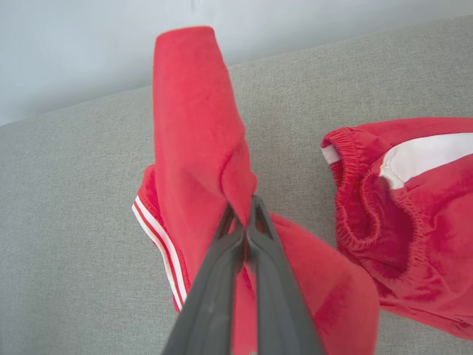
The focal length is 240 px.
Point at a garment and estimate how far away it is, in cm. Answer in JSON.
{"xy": [472, 287], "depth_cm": 14.8}
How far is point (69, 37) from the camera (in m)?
0.397
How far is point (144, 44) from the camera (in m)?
0.410
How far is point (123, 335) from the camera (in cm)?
24.4
